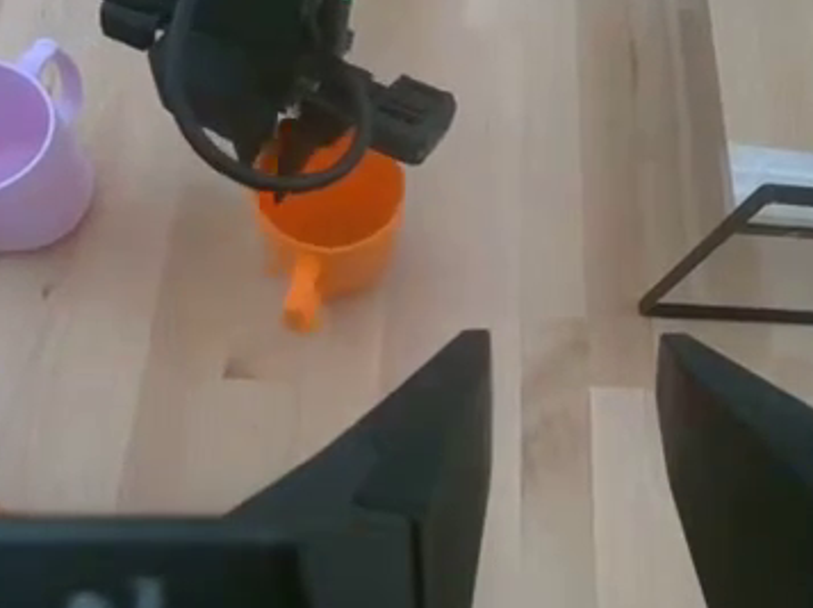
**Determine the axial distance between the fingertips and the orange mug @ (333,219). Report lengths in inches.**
About 13.7 inches

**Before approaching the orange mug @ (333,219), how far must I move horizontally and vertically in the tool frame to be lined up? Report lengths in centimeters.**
12.5 centimeters left; 8.7 centimeters down

